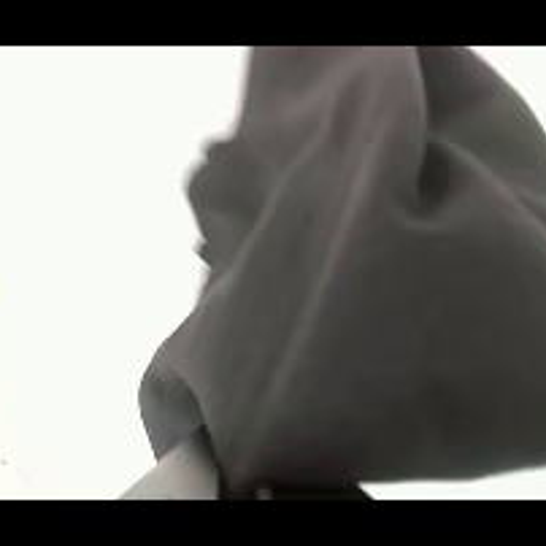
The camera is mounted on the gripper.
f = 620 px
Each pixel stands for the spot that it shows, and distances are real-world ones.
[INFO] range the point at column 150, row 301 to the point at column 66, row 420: 20.3 centimeters.
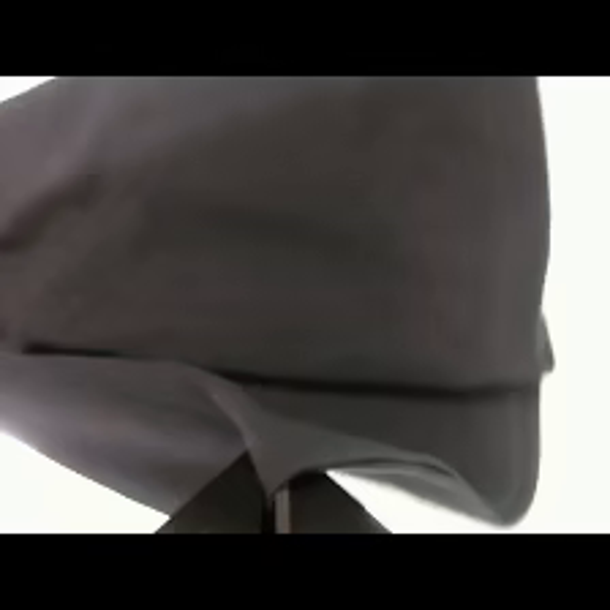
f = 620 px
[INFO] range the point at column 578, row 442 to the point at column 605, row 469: 1.2 centimeters.
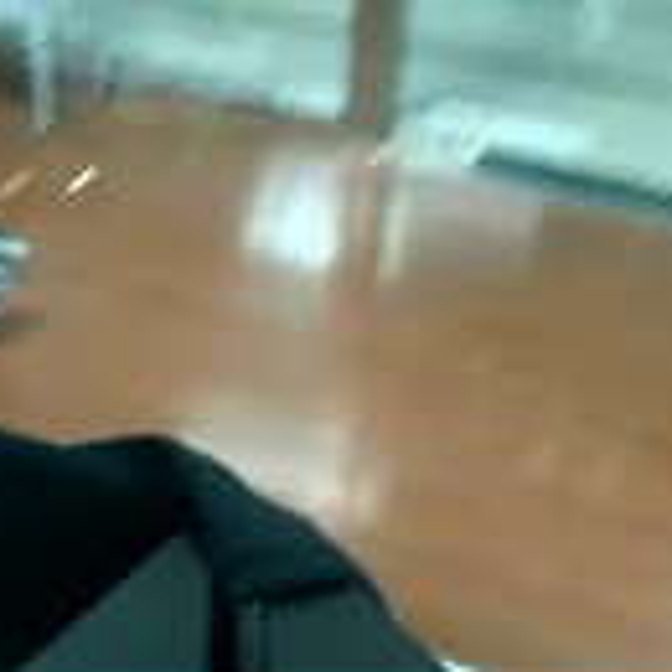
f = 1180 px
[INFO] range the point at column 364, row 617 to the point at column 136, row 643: 2.9 centimeters.
